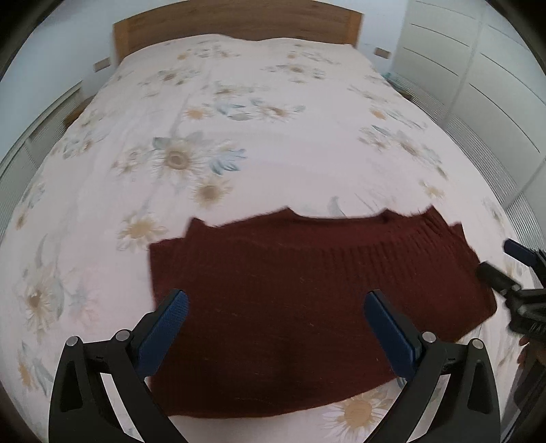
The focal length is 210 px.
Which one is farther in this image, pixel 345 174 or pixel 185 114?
pixel 185 114

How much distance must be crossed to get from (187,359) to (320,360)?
13.2 centimetres

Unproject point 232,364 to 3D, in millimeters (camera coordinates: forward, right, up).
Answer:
(172, -41, -129)

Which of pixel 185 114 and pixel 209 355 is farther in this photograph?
pixel 185 114

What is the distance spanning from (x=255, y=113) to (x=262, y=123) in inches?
2.21

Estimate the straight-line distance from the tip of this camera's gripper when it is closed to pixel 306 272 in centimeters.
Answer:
10.8

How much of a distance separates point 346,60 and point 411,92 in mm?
885

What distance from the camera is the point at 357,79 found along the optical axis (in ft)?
2.569

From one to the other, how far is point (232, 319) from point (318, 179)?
0.263m

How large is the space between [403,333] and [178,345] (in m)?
0.198

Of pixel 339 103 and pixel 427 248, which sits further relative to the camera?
pixel 339 103

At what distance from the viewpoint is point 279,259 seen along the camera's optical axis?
23.8cm

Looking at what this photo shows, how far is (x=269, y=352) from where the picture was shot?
0.599ft

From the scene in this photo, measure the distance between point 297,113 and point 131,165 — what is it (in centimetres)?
41.3

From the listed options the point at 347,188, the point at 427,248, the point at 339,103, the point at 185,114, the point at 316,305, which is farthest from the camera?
the point at 339,103

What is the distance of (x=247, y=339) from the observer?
0.615ft

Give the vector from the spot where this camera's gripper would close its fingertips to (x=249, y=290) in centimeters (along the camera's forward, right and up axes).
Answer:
(8.5, -2.6, -2.8)

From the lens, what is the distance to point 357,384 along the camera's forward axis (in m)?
0.165

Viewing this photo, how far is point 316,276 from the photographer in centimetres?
23.0

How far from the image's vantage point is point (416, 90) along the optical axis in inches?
47.50

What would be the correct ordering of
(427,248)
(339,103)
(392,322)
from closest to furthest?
(392,322), (427,248), (339,103)

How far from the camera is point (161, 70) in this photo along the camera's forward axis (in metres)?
0.656

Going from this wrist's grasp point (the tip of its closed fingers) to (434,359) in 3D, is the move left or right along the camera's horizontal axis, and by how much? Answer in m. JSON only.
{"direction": "right", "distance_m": 0.056}

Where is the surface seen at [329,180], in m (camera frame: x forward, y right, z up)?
(0.353, 0.095, 0.087)

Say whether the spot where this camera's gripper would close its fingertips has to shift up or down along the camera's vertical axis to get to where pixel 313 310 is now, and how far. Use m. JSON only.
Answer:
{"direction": "down", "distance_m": 0.049}

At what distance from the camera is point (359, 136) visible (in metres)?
0.453

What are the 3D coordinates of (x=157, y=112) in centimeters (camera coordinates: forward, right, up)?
(46.8, -33.3, 33.6)
